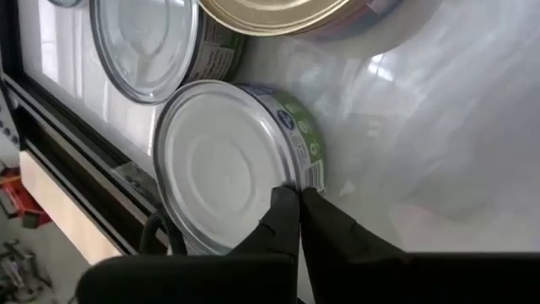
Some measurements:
Give the depth of the silver-lidded tin located at (x=224, y=165) relative to the camera. Measure in centimeters. Round it. Answer in a sentence.

The silver-lidded tin located at (x=224, y=165) appears at a camera distance of 13 cm.

Which of these two is further from the camera: the gold lid located at (x=278, y=13), pixel (x=477, y=37)? Answer in a sentence.

Of the gold lid located at (x=278, y=13) and pixel (x=477, y=37), the camera is farther from the gold lid located at (x=278, y=13).

camera to pixel (x=381, y=56) distance pls
Measure in centimeters. Round it. Answer in a sentence.

The z-distance from the camera to pixel (x=381, y=56) is 10 cm.

is pixel (x=414, y=30) closer than 4 cm to the camera

nope

If I'm looking through this camera, how far away is pixel (x=358, y=186) (centimeters)? Round it. Answer in a sentence.

Pixel (x=358, y=186) sits 12 cm from the camera.

Is pixel (x=483, y=263) more in the foreground than pixel (x=289, y=140)?

yep

